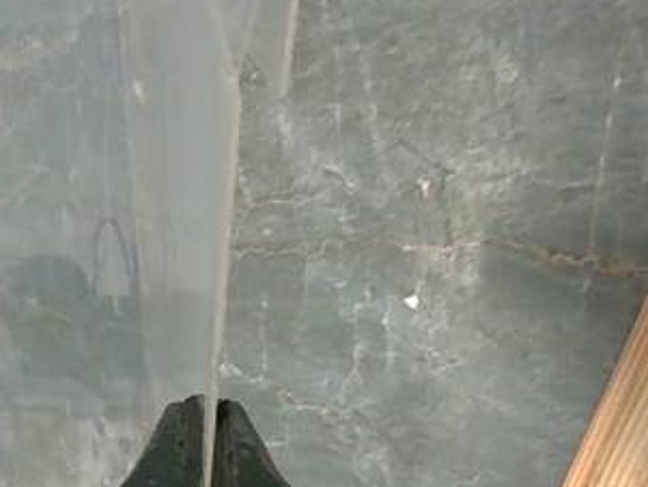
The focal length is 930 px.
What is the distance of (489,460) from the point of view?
0.191 meters

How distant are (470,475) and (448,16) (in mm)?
91

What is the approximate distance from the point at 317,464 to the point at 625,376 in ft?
0.249

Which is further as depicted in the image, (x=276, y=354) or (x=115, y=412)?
(x=115, y=412)

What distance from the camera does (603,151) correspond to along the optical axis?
0.165m

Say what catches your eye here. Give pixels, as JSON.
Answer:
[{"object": "clear pane", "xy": [20, 117]}]

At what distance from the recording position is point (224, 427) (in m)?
0.128

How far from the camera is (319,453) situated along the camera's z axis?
214mm

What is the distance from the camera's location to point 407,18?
177 millimetres

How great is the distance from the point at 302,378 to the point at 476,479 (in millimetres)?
44

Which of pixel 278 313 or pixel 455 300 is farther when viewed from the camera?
pixel 278 313

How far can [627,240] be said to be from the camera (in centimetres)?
16.7

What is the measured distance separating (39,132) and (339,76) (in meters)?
0.091

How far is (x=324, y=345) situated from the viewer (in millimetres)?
206

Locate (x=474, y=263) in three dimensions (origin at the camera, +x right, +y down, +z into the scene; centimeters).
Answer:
(2.8, 0.4, 18.2)

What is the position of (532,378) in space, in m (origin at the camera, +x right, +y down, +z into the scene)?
(0.039, 0.026, 0.182)

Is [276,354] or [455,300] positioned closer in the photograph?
[455,300]

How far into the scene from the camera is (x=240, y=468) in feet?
0.357
